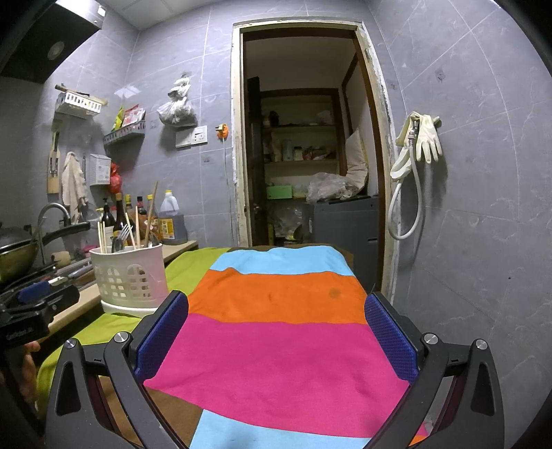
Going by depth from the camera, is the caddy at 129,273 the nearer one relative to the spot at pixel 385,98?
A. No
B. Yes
B.
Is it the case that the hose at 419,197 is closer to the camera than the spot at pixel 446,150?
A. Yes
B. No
B.
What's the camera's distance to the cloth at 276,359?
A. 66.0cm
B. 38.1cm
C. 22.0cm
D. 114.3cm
C.
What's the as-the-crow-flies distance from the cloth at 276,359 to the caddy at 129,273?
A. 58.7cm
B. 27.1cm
B.
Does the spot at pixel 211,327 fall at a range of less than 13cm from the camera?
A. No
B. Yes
A.
